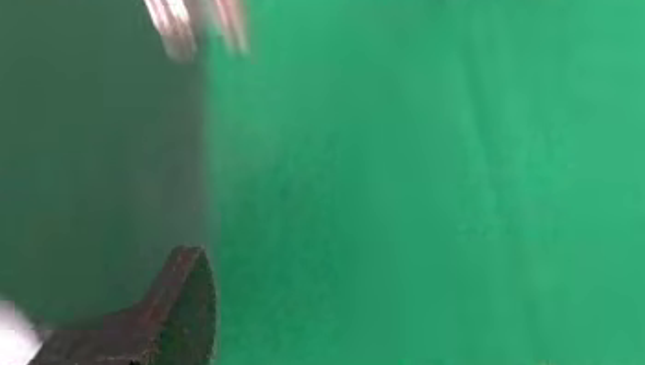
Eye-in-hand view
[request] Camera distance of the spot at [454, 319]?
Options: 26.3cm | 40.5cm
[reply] 40.5cm
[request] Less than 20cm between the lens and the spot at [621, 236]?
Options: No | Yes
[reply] No
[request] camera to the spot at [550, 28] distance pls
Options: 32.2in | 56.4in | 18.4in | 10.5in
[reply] 18.4in
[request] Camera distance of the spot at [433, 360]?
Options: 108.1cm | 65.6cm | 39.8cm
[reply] 39.8cm
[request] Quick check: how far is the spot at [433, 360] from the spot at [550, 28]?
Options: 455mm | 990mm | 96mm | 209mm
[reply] 209mm
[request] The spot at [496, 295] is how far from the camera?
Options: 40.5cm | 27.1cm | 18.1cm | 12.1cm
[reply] 40.5cm
